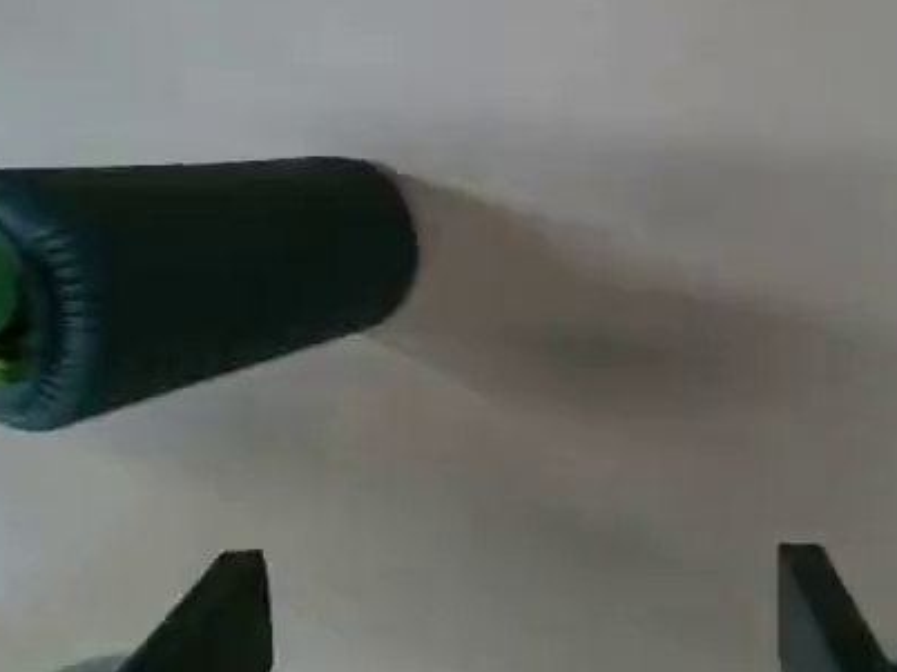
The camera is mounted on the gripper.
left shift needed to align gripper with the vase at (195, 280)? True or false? true
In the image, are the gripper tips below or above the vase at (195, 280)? In the image, the gripper tips are below the vase at (195, 280).
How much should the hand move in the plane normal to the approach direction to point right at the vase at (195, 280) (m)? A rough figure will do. To center the vase at (195, 280) on the tool axis, the gripper moves 0.14 m to the left and 0.02 m up.
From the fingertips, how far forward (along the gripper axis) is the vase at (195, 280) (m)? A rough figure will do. The fingertips would come level with the vase at (195, 280) after a forward move of 0.18 m.
